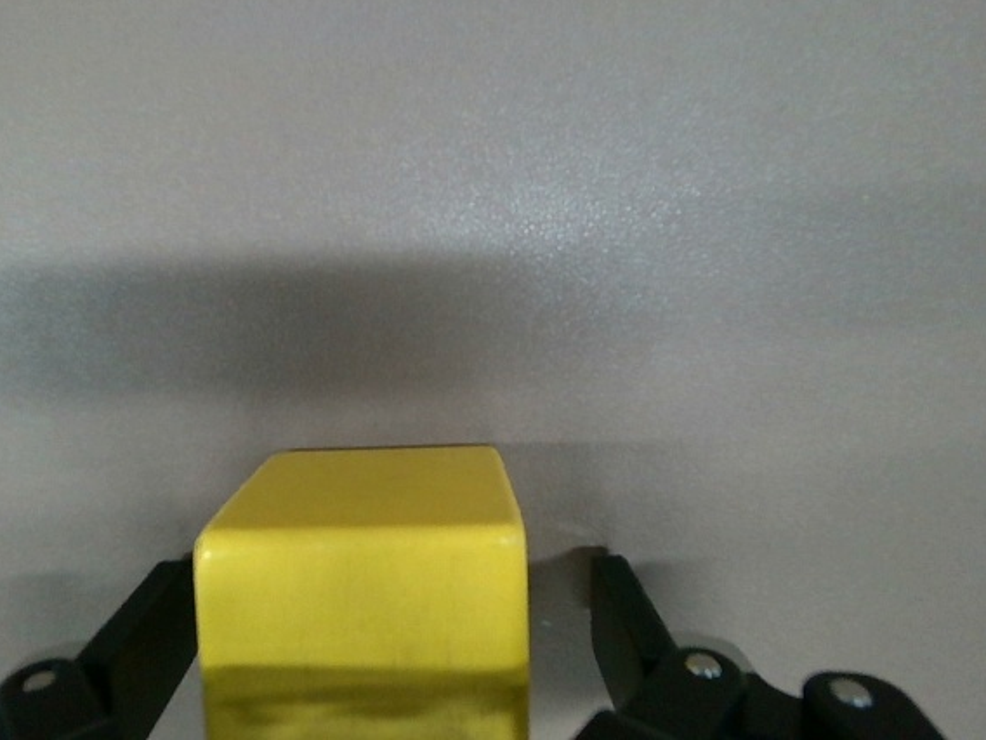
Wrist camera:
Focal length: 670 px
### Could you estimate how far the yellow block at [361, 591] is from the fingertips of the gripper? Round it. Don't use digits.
Seven centimetres

